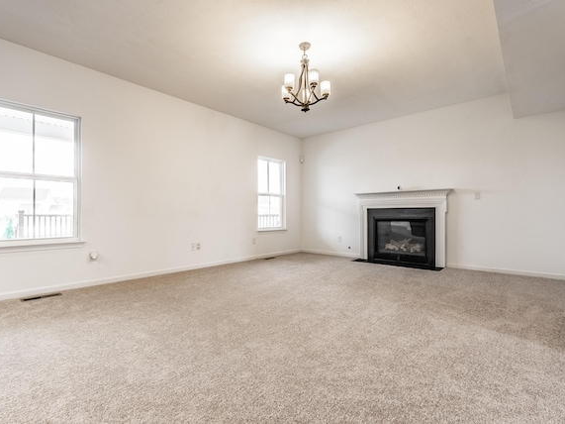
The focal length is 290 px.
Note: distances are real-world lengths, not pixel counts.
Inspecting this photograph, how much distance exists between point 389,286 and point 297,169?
12.8 feet

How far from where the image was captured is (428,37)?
10.0ft

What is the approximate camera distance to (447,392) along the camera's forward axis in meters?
1.52

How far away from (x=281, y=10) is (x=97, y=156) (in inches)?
113

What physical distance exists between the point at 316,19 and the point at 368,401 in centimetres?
305

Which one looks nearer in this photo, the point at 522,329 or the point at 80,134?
the point at 522,329

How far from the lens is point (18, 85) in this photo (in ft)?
10.3

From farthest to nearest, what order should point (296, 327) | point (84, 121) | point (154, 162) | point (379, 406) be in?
point (154, 162), point (84, 121), point (296, 327), point (379, 406)

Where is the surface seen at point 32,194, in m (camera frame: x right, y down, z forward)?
(-2.96, -0.21, 3.35)

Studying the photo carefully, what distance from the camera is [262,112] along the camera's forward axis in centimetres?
523

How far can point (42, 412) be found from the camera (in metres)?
1.32

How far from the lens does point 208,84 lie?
4106 mm

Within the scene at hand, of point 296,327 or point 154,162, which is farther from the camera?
point 154,162

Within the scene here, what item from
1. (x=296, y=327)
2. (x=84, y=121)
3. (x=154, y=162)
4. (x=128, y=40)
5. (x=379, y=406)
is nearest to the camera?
(x=379, y=406)

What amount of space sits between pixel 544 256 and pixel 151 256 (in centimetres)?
565

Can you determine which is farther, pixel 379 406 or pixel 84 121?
pixel 84 121

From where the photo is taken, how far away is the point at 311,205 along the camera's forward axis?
685cm

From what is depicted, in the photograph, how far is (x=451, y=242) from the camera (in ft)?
16.3

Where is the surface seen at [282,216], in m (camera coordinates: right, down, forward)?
(-0.01, 0.10, 6.61)

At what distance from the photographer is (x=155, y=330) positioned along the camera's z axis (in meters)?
2.28

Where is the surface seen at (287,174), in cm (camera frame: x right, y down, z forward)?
(10, -85, 667)

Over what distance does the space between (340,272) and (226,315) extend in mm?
2351

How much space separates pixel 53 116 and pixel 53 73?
0.49m
